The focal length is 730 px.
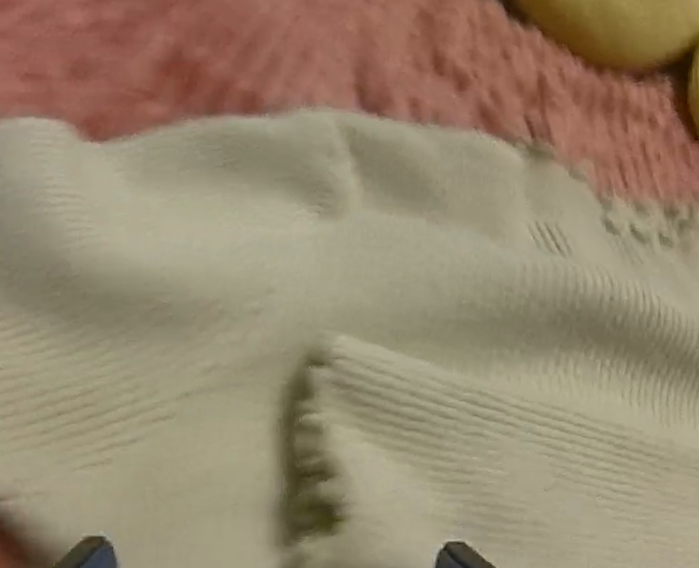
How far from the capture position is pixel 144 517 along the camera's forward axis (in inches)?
6.10

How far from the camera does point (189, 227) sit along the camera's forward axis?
21.5cm

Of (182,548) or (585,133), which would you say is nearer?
(182,548)

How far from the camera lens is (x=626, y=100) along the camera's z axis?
1.483 feet

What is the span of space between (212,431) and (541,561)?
9.7 cm

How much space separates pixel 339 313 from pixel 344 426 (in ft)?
0.117

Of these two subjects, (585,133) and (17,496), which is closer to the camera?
(17,496)

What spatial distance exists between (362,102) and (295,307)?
0.512 ft

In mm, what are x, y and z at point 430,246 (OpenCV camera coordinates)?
(27, -13, 239)

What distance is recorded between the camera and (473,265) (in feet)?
0.773

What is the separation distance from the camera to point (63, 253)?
18.8 centimetres

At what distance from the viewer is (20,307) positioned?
7.06 inches

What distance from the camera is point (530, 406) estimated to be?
222 mm

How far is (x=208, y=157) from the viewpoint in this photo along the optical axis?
0.774ft

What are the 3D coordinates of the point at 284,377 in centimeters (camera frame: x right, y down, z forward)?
(-1.7, 2.5, 19.5)

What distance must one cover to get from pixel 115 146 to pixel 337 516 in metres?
0.140

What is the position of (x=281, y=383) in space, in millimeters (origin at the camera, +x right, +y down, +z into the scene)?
(-18, 26, 193)

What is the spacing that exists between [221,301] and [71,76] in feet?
0.420

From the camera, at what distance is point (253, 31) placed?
0.340 meters

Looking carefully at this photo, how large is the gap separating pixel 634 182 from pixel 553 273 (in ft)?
0.588

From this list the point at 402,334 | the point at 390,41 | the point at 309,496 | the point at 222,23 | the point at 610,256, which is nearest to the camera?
the point at 309,496

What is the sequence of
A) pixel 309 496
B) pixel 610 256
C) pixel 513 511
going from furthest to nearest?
pixel 610 256 → pixel 513 511 → pixel 309 496

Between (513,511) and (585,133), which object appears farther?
(585,133)
